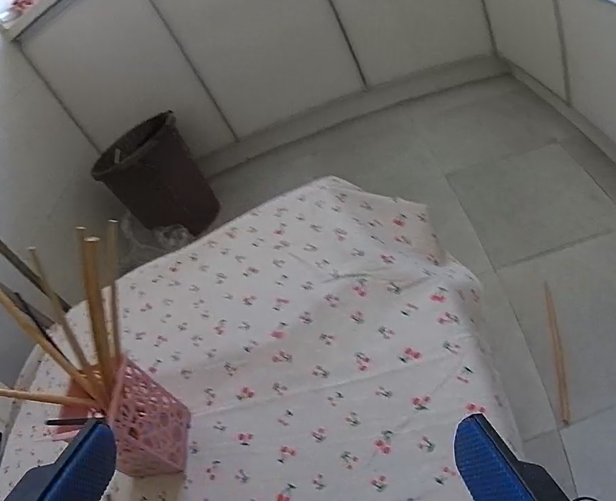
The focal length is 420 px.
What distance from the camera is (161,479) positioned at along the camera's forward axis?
33.3 cm

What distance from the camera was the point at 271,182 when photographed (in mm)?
1157

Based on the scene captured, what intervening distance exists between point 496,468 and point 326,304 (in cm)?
31.6

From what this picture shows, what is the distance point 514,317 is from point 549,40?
60.4cm

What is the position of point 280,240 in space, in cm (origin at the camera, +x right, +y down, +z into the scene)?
(-3.2, -1.2, 49.7)

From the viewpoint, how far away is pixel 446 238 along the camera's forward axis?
0.77 meters

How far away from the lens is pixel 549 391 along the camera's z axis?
49.4 cm

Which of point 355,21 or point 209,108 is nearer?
point 355,21

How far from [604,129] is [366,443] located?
763 mm

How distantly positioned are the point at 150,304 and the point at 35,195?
0.63 m

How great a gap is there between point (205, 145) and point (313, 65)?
39.8 centimetres

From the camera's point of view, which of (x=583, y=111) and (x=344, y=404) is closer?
(x=344, y=404)

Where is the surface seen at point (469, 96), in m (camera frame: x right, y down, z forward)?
(0.460, -0.450, 1.102)

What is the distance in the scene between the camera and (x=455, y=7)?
0.97m

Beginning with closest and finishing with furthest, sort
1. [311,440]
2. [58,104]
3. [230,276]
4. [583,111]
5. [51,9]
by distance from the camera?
[311,440] → [230,276] → [583,111] → [51,9] → [58,104]

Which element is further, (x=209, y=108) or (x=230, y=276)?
(x=209, y=108)

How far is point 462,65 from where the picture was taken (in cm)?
109.6

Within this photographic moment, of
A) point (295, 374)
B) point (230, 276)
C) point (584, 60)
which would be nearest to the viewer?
point (295, 374)

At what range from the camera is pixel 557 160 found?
2.608 feet

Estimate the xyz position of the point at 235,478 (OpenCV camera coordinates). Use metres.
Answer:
(-0.059, 0.186, 0.309)

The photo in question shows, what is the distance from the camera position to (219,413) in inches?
14.32

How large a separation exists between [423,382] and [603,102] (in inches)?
27.11

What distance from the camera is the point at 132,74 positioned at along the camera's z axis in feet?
3.41
